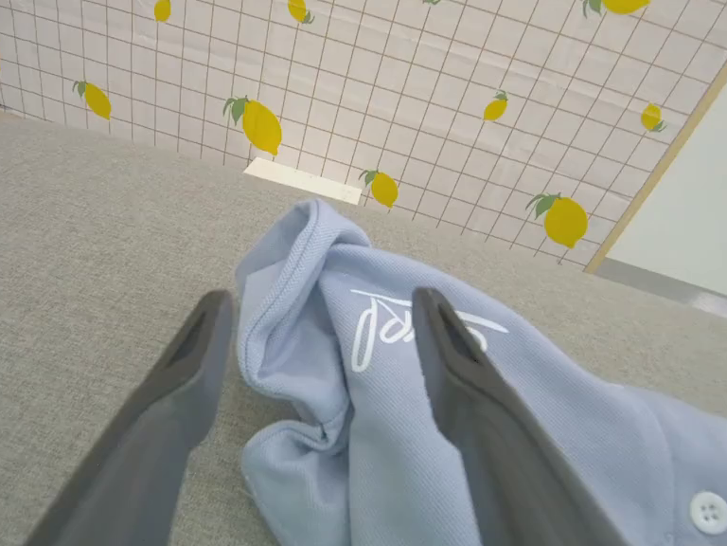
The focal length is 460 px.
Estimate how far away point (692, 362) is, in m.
0.297
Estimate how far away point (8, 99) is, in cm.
95.1
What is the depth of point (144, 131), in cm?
92.4
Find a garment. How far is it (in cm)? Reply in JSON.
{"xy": [354, 474], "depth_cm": 14.5}
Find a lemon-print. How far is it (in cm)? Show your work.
Position in the image: (261, 125)
Opposite edges: (231, 98), (278, 144)
Apparent size = √((278 - 231)² + (144 - 98)²) = 66 px
Real size ≈ 12.0 cm
Distance from the camera = focal length · real size / apparent size = 460 · 12.0 / 66 = 83.6 cm
